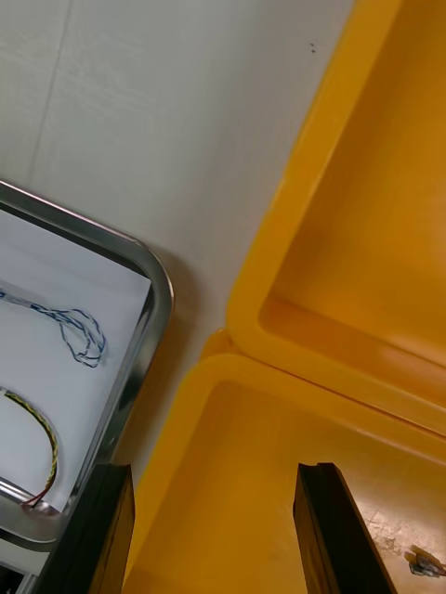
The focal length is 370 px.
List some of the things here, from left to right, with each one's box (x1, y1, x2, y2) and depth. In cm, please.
1. blue white twisted wire: [0, 288, 107, 368], 25.7 cm
2. white paper sheet: [0, 212, 151, 510], 26.9 cm
3. metal tray: [0, 182, 173, 550], 28.1 cm
4. yellow plastic bin: [125, 354, 446, 594], 28.2 cm
5. yellow plastic bin: [228, 0, 446, 434], 23.4 cm

